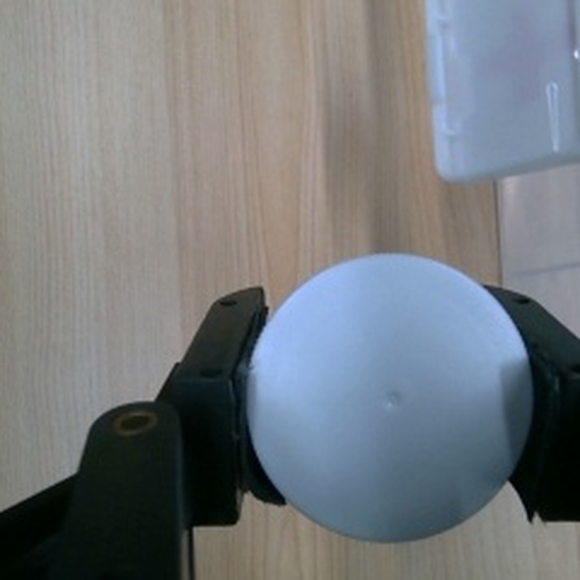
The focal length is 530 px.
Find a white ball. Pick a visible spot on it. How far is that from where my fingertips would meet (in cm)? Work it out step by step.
Where the fingertips would meet: pixel (366, 330), depth ≈ 11.2 cm
White ball: pixel (392, 380), depth ≈ 7.7 cm
Forward = object depth − fingertip depth = 7.7 − 11.2 = -3.5 cm
Right of the fingertips ≈ 0.1 cm
Down from the fingertips ≈ 0.5 cm
Distance = √(forward² + right² + down²) = √((-3.5)² + 0.1² + 0.5²) = 3.5 cm
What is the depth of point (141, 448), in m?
0.063
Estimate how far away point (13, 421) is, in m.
0.192
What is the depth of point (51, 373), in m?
0.194
